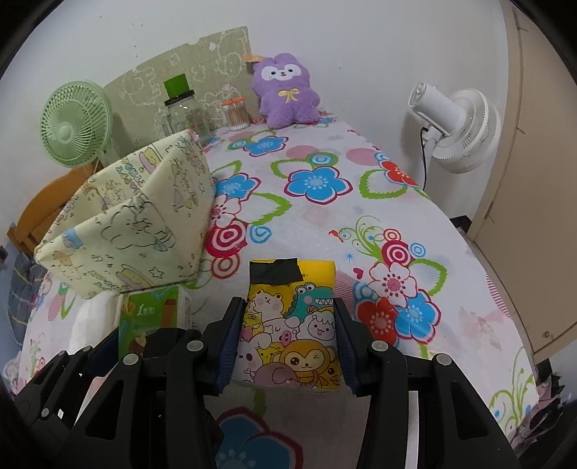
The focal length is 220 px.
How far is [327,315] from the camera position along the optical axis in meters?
0.101

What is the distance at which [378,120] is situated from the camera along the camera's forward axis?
57.3cm

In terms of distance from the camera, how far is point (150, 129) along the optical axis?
0.485 metres

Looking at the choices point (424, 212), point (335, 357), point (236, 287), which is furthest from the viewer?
point (424, 212)

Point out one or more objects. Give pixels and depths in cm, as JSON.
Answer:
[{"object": "yellow pack", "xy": [292, 332], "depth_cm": 9.7}]

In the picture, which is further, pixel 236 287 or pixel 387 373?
pixel 236 287

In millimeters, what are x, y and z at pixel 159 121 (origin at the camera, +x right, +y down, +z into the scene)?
(-359, -354, 477)

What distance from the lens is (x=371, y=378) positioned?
0.064 m

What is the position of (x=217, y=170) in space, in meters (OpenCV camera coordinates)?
(-0.112, -0.125, 0.334)

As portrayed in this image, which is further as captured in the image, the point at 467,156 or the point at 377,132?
the point at 377,132

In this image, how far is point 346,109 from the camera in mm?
543

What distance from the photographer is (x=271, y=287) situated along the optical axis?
4.53 inches

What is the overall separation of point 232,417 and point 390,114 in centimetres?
78.7

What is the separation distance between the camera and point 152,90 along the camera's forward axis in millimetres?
403

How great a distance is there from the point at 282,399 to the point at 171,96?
1.748 ft

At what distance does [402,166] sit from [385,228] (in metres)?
0.676

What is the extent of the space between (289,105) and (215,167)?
0.695 feet

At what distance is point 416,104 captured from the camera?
41.2 centimetres
